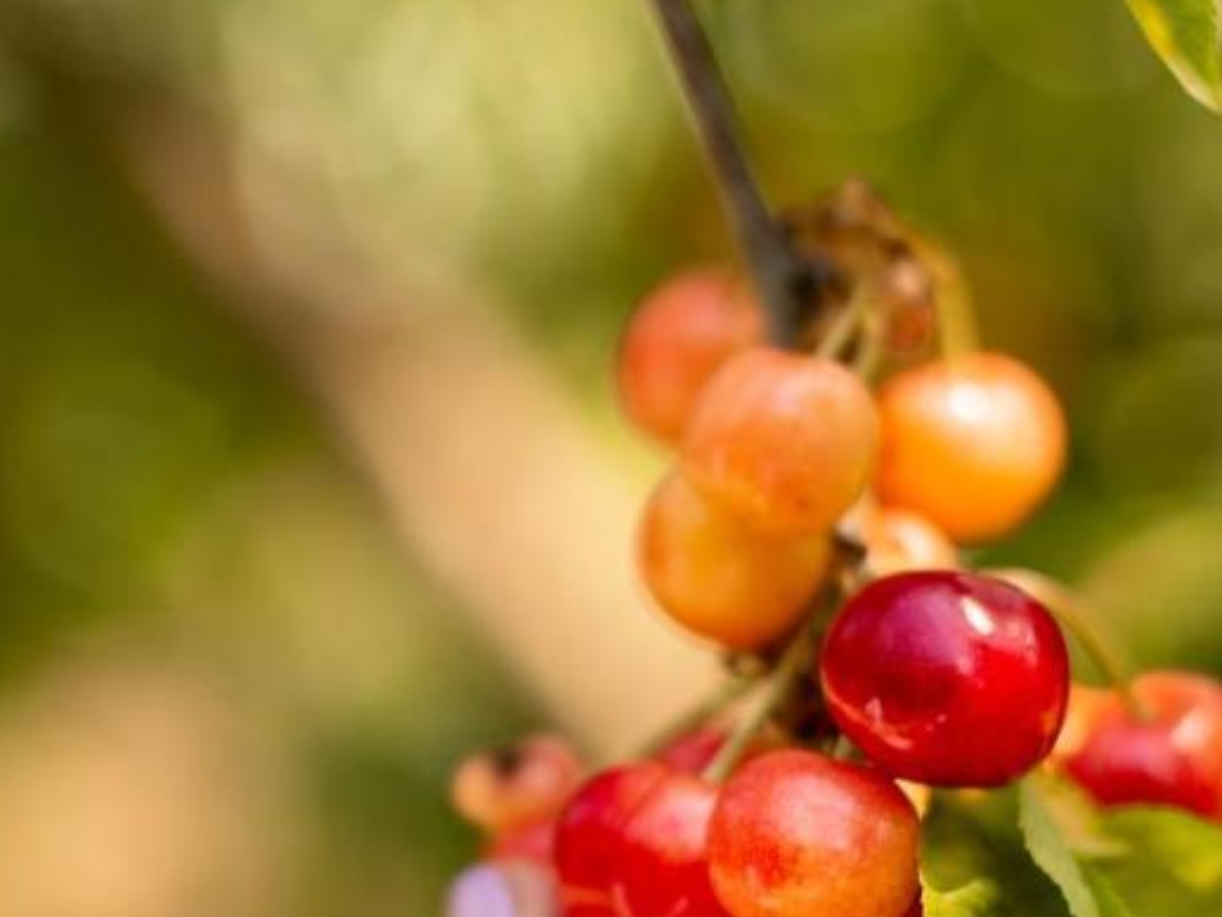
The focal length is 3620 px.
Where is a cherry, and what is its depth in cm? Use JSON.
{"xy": [946, 679], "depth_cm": 28.0}
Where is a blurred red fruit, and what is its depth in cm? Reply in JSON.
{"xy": [1173, 748], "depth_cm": 30.8}
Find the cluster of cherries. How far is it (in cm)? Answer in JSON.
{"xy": [828, 684], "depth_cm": 28.7}
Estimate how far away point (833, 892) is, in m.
0.284
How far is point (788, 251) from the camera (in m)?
0.307
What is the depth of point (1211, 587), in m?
0.419
